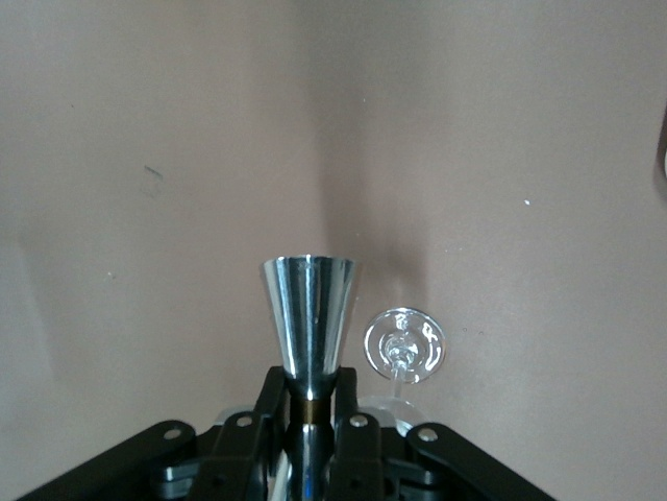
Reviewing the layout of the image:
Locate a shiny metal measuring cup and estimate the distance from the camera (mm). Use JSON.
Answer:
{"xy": [312, 313], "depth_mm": 137}

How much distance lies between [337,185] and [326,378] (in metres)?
0.202

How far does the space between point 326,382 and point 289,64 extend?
248 mm

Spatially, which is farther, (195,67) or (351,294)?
(195,67)

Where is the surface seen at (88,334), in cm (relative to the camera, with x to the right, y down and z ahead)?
(-26.7, 8.5, 43.0)

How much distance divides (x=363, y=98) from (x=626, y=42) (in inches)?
6.61

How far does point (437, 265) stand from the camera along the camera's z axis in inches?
12.47

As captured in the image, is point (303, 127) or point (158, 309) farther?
point (158, 309)

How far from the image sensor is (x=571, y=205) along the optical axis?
281 millimetres

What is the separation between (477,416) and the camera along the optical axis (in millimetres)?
345

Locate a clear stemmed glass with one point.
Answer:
[404, 343]

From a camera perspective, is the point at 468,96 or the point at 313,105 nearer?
the point at 468,96

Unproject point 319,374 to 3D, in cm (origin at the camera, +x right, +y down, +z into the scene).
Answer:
(-0.6, 4.2, 14.1)

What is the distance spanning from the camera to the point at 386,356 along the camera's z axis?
346 mm

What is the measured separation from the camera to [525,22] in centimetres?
25.8

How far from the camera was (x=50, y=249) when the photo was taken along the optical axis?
1.341 ft

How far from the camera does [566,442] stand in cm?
33.1

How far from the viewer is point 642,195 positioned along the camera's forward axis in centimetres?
26.9

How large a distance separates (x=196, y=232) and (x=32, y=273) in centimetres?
20.9
